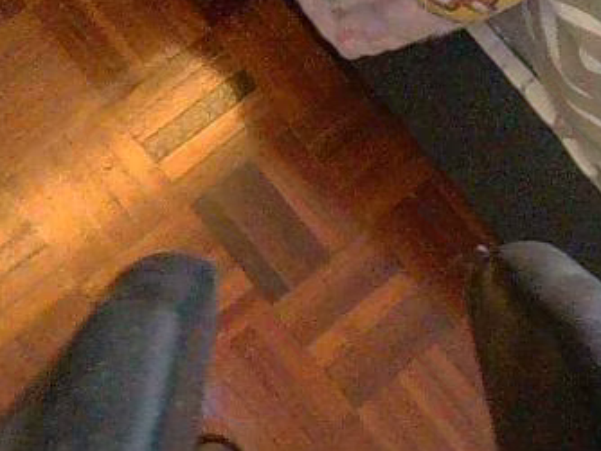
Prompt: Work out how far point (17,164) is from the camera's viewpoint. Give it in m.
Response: 0.695 metres from the camera.

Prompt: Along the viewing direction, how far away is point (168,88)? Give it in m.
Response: Around 0.716 metres.

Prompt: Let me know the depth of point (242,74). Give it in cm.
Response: I'd estimate 72.3 centimetres.

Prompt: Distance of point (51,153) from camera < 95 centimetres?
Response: Yes

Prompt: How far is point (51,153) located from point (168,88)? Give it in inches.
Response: About 5.1 inches, straight-line.

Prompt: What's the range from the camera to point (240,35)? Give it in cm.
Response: The depth is 72.7 centimetres.

